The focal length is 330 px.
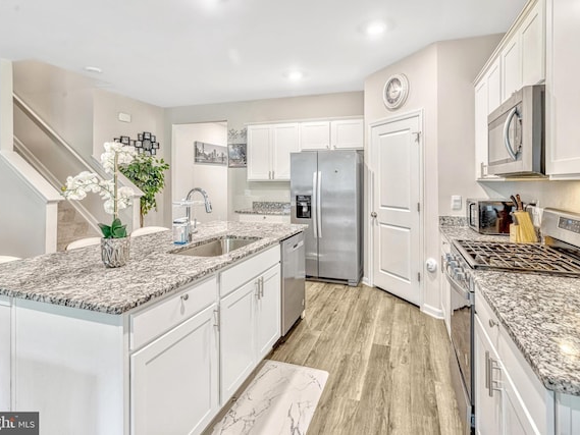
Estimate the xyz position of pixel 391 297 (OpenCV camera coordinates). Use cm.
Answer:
(119, 94, 381)

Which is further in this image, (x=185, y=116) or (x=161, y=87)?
(x=185, y=116)

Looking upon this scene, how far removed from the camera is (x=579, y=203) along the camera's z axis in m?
1.88

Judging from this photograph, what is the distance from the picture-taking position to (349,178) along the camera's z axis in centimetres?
419

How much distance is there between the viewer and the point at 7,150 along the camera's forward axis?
3.81 m

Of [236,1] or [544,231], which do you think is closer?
[544,231]

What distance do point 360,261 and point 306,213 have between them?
965mm

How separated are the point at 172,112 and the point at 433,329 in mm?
5347

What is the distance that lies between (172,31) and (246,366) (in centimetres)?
287

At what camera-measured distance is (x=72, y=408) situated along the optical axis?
1235 mm

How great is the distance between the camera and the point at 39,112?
5021 millimetres

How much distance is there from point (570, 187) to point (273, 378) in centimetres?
223

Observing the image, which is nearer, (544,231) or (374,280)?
(544,231)

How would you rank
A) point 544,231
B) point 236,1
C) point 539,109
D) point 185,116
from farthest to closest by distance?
point 185,116, point 236,1, point 544,231, point 539,109

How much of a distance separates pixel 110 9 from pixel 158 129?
3382mm

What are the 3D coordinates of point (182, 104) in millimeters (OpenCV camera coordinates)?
(-1848, -1957, 5739)

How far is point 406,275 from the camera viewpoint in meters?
3.63

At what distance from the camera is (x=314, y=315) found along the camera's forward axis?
10.9 ft

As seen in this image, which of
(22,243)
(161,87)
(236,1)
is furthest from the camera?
(161,87)

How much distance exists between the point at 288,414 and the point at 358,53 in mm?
3332

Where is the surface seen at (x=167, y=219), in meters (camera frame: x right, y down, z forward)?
(-2.22, 0.04, 6.04)

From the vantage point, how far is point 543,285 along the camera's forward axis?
1.29 m

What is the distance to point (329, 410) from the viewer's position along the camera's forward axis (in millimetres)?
1919
